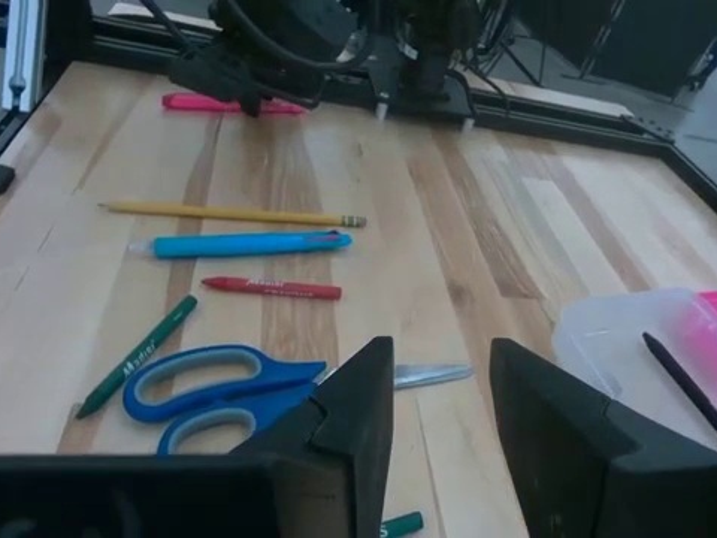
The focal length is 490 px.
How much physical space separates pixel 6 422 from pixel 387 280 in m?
0.23

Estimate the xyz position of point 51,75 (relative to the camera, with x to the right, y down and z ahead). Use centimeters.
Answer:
(-27.2, -17.2, 45.3)

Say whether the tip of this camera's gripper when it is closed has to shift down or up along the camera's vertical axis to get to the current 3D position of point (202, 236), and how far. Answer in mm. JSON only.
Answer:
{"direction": "up", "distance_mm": 41}

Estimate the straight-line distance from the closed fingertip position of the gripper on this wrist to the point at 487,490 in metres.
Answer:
0.18

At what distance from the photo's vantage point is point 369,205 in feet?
1.38

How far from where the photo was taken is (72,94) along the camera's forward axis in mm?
449

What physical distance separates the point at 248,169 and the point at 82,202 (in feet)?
0.41

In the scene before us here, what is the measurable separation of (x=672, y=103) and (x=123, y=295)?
4.45m

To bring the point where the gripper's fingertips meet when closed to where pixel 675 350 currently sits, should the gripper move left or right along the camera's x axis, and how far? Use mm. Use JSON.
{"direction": "right", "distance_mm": 222}

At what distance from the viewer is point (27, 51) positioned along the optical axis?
0.42 m

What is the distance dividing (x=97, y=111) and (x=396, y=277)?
0.988 ft

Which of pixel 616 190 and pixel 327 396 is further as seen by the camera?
pixel 616 190

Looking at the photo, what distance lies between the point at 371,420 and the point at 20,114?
1.509 ft

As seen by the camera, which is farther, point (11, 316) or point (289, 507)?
point (11, 316)

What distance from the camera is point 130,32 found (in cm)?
52.0

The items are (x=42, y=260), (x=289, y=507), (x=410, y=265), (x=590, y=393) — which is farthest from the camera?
(x=410, y=265)

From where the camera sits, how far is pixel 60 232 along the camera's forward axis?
325 mm

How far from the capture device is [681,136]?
10.430 feet

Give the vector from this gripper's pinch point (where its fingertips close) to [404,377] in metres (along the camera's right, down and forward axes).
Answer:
(0.008, 0.046, 0.183)

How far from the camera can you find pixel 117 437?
23.7 centimetres

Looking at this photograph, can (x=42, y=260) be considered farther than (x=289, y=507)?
Yes

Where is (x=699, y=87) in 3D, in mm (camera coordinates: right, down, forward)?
(3046, -1623, 4069)

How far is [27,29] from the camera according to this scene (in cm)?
41.6

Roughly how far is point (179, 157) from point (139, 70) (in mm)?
160

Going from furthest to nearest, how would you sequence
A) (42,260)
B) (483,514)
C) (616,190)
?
(616,190)
(42,260)
(483,514)

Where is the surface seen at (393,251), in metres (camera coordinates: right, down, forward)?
(0.028, -0.013, 0.380)

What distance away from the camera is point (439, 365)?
0.30 metres
